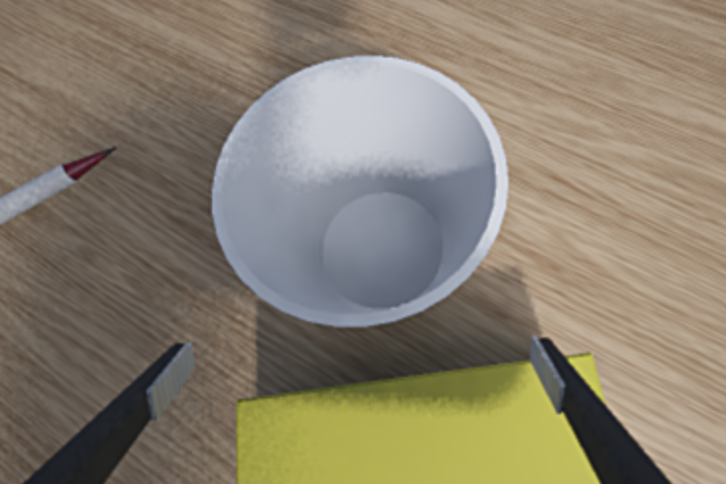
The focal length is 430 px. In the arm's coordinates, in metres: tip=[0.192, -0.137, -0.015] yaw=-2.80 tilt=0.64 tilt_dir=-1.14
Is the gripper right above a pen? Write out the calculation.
Pen: at (20, 201)
Where the gripper would land if lowered vertically: (383, 360)
Gap right in the picture ≈ -0.176 m
Gap up in the picture ≈ 0.078 m
Picture right, in the arm's axes = (cos(yaw), sin(yaw)) = (cos(-2.80), sin(-2.80)) = (-0.942, -0.335)
Picture up, in the arm's axes = (-sin(yaw), cos(yaw)) = (0.335, -0.942)
Move = gap right × picture right + gap up × picture up = -0.176 × (-0.942, -0.335) + 0.078 × (0.335, -0.942) = (0.192, -0.015) m
Goal = tip + move = (0.192, -0.137) + (0.192, -0.015) = (0.384, -0.152) m
Distance to move = √(0.192² + (-0.015)²) = 0.193 m
Lined up (within 0.02 m)? 0.193 ≥ 0.02, so no
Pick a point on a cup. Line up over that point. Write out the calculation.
Cup: at (360, 191)
Where the gripper would land if lowered vertically: (383, 360)
Gap right in the picture ≈ -0.010 m
Gap up in the picture ≈ 0.075 m
Picture right, in the arm's axes = (cos(yaw), sin(yaw)) = (cos(-2.80), sin(-2.80)) = (-0.942, -0.335)
Picture up, in the arm's axes = (-sin(yaw), cos(yaw)) = (0.335, -0.942)
Move = gap right × picture right + gap up × picture up = -0.010 × (-0.942, -0.335) + 0.075 × (0.335, -0.942) = (0.035, -0.067) m
Goal = tip + move = (0.192, -0.137) + (0.035, -0.067) = (0.227, -0.204) m
Distance to move = √(0.035² + (-0.067)²) = 0.076 m
Lined up before the move (within 0.02 m)? 0.076 ≥ 0.02, so no
